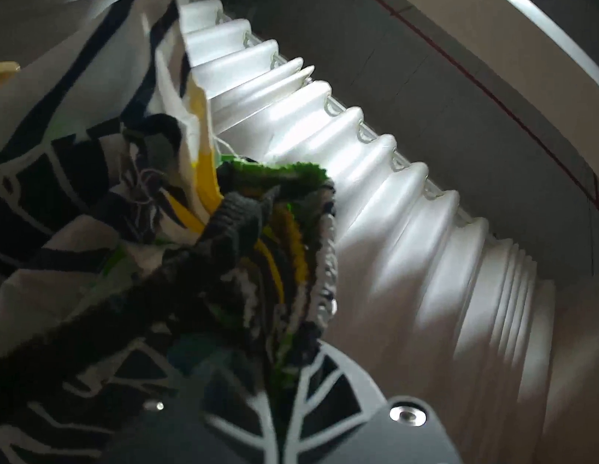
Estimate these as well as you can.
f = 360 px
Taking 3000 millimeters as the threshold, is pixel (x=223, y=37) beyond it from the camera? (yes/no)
No
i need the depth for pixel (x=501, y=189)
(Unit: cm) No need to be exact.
363 centimeters
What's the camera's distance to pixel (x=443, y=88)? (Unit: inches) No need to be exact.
138 inches
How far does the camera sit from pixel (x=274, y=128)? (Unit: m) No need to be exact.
1.59 meters
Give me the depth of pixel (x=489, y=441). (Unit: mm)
1200 millimeters
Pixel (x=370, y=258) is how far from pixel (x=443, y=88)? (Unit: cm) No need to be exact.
283 centimeters
